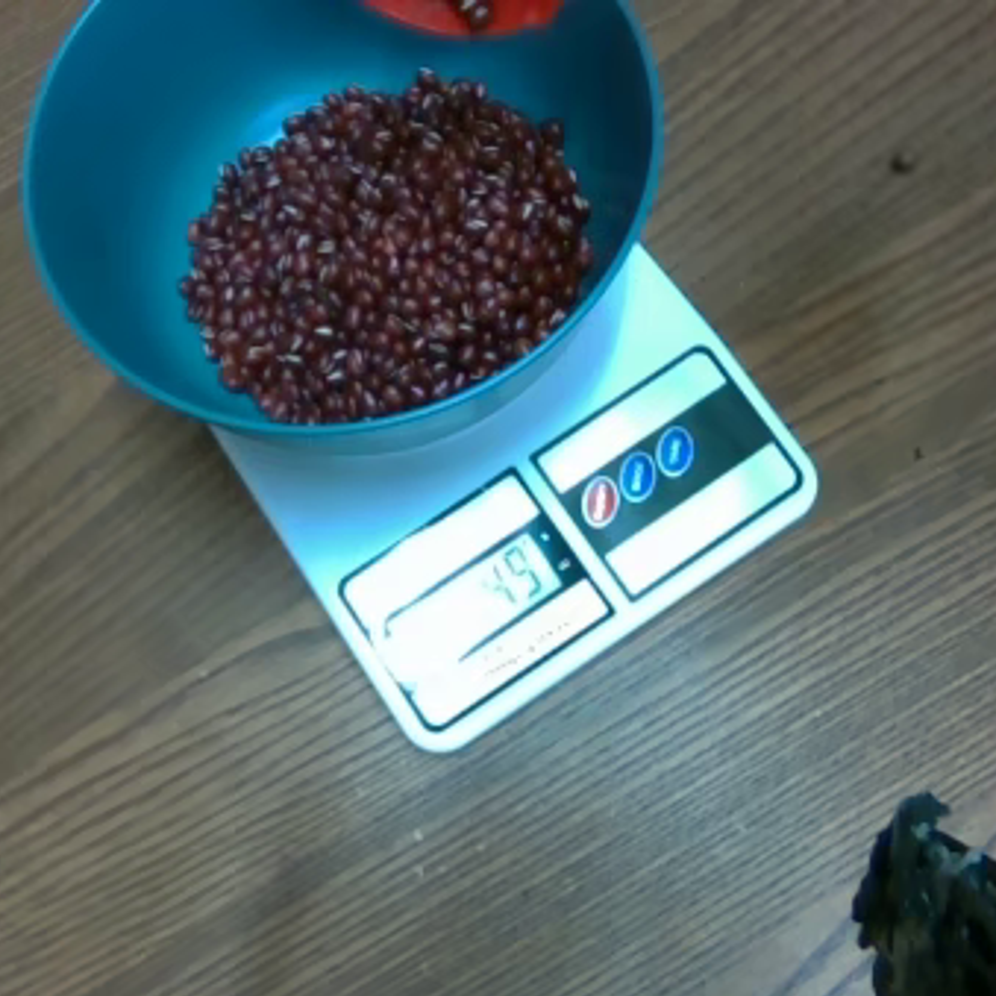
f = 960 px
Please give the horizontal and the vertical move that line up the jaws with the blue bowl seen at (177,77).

Left 7.7 cm; up 6.9 cm

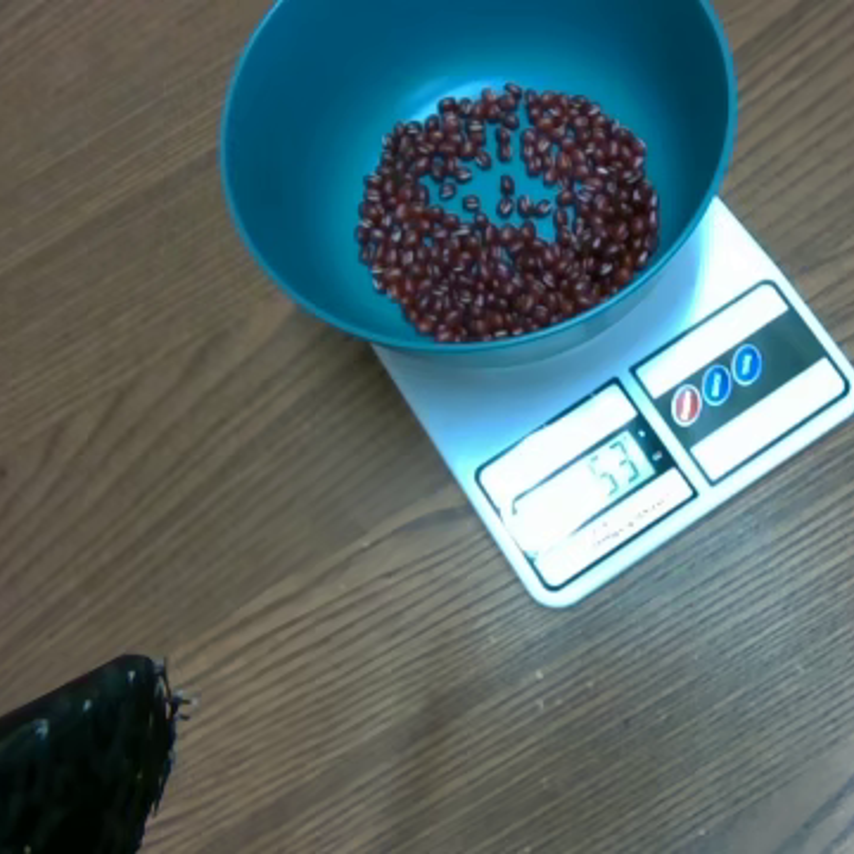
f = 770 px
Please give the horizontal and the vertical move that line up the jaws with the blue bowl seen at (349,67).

Left 7.4 cm; up 6.7 cm

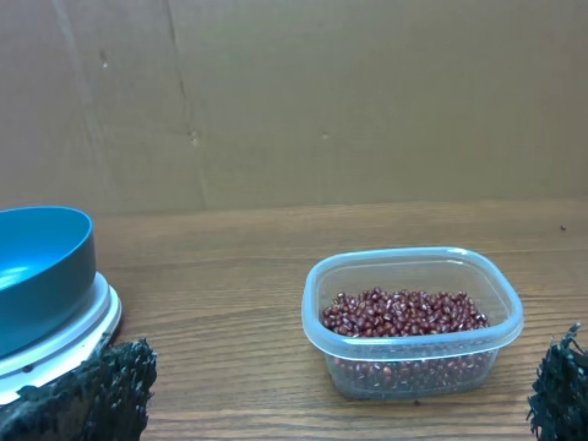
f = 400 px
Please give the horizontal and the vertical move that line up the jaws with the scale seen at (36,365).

Left 24.4 cm; down 15.9 cm

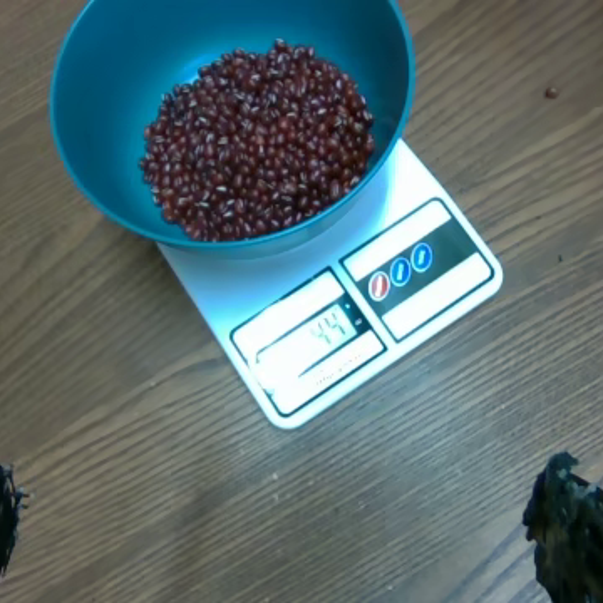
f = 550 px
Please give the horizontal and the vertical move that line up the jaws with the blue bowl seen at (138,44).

Left 7.7 cm; up 6.9 cm

